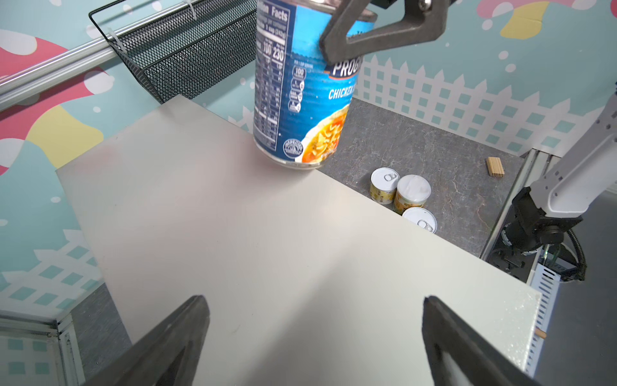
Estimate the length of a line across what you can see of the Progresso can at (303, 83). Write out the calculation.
Real size ≈ 7.5 cm
Endpoints: (255, 82), (355, 85)
Size in the image = √((355 − 255)² + (85 − 82)²) = 100 px
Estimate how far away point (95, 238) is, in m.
0.23
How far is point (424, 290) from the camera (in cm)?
15.9
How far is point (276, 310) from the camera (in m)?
0.17
